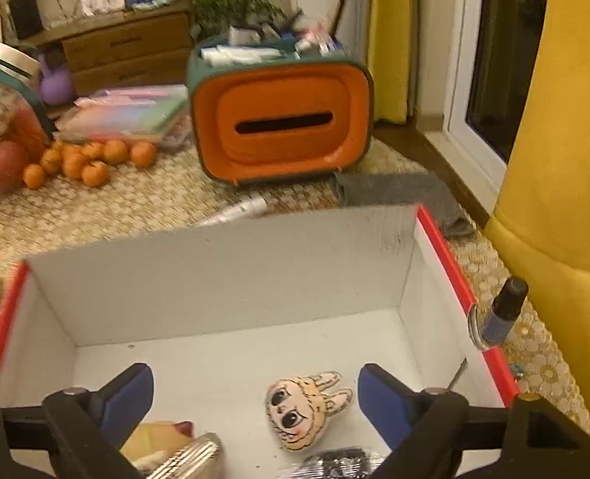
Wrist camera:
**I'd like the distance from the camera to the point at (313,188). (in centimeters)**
48.1

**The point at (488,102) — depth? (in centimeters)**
146.3

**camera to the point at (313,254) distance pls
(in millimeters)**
293

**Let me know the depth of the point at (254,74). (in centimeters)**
38.4

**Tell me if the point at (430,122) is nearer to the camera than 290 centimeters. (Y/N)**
Y

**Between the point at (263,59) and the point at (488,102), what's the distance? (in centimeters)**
136.6

